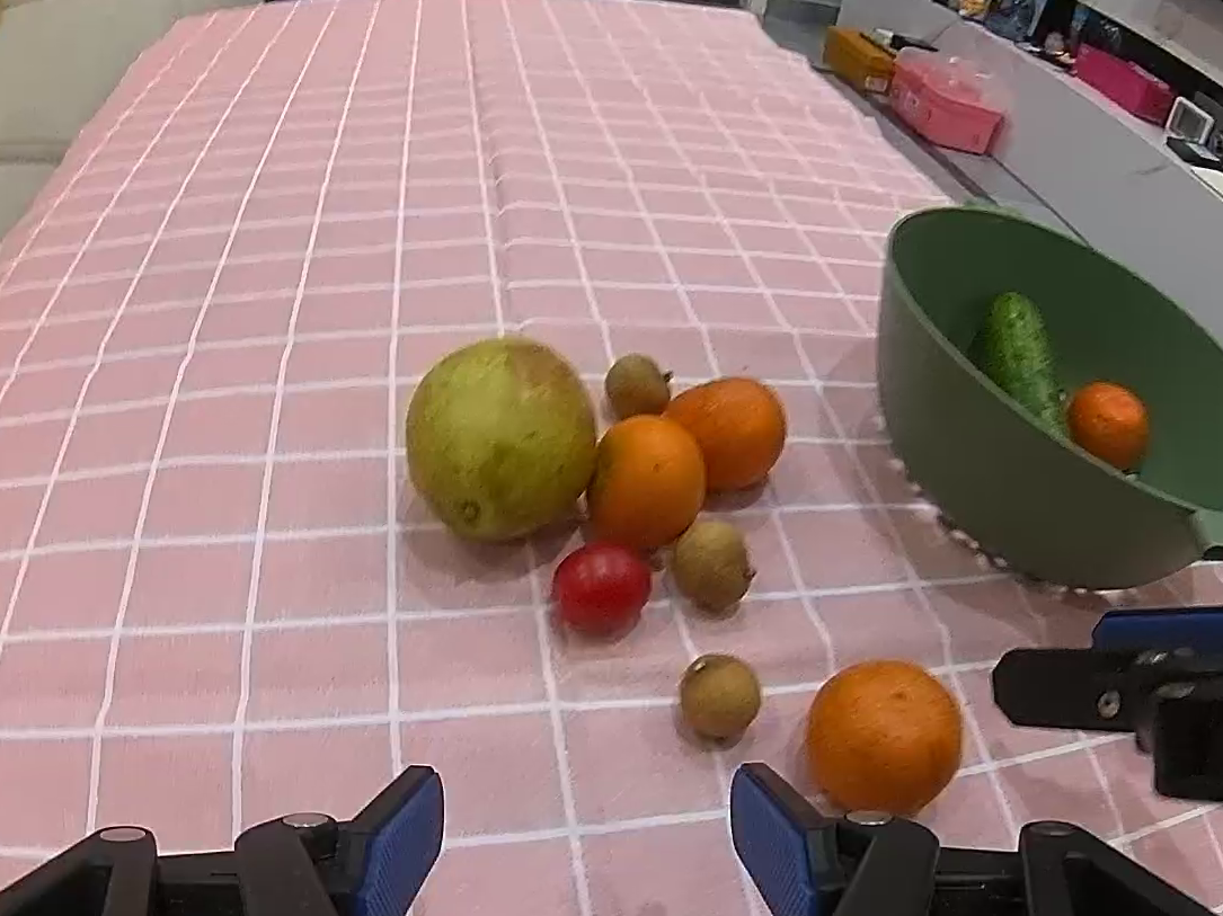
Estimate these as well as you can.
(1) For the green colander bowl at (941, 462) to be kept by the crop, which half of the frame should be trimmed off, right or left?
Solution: Left
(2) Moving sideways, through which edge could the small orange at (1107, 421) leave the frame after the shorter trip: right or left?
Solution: Right
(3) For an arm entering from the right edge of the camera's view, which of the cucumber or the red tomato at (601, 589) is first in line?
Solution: The cucumber
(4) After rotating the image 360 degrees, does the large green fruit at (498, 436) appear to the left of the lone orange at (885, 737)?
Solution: Yes
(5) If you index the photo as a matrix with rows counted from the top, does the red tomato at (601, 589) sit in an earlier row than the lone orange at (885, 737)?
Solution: Yes
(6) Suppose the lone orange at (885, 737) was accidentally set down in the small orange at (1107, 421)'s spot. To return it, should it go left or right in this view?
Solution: Left
